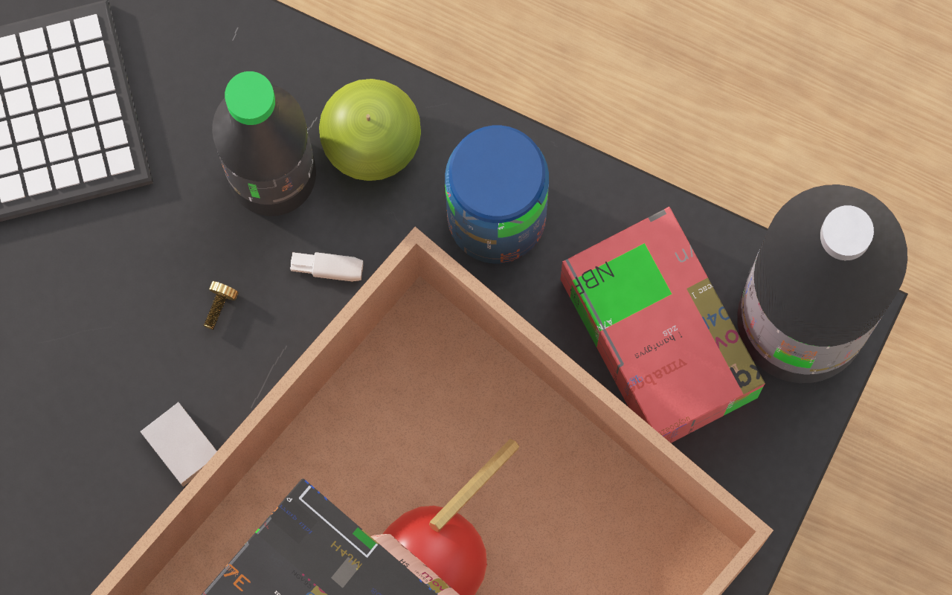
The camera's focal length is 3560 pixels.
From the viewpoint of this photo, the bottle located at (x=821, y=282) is 7.0 feet away.
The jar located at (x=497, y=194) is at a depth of 7.4 feet.
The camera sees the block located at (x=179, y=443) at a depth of 7.8 feet.
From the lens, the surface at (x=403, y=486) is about 7.8 feet away.
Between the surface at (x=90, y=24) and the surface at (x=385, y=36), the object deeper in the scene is the surface at (x=385, y=36).
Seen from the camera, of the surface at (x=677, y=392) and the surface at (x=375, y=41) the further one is the surface at (x=375, y=41).
